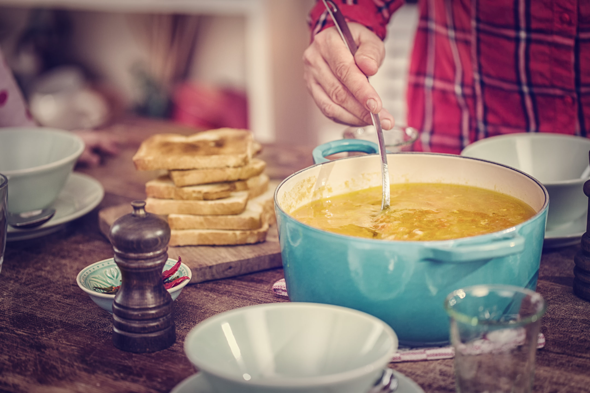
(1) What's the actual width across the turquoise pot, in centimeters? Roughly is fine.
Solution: approx. 21 cm
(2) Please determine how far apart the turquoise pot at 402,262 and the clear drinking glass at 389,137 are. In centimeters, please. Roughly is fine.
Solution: approx. 38 cm
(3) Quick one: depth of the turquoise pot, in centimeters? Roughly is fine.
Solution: approx. 68 cm
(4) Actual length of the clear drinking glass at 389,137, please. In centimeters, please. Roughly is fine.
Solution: approx. 9 cm
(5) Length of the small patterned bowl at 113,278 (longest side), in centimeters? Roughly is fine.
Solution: approx. 11 cm
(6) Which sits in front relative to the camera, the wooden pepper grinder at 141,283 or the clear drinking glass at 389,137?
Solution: the wooden pepper grinder
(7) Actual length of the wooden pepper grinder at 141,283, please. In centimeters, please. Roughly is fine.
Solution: approx. 13 cm
